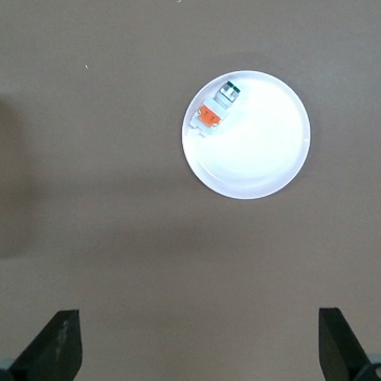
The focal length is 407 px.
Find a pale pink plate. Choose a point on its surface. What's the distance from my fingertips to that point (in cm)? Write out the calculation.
Where the fingertips would meet: pixel (199, 316), depth ≈ 16.4 cm
Pale pink plate: pixel (261, 163), depth ≈ 60.1 cm
Ahead = object depth - fingertip depth = 60.1 - 16.4 = 43.7 cm
Right of the fingertips ≈ 6.2 cm
Down from the fingertips ≈ -6.8 cm
Straight-line distance = √(ahead² + right² + down²) = √(43.7² + 6.2² + (-6.8)²) = 44.7 cm
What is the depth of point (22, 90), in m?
0.61
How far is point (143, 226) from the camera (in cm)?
62.4
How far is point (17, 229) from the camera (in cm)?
63.5
